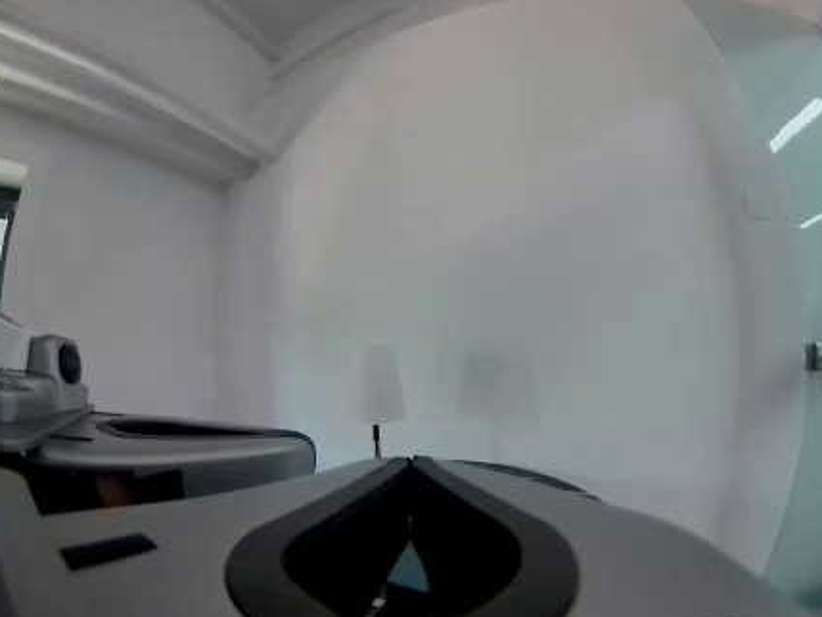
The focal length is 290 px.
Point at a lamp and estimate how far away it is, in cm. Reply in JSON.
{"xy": [382, 399], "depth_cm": 63.4}
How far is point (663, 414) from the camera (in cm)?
63.3
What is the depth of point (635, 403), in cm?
66.9
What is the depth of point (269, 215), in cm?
126.6
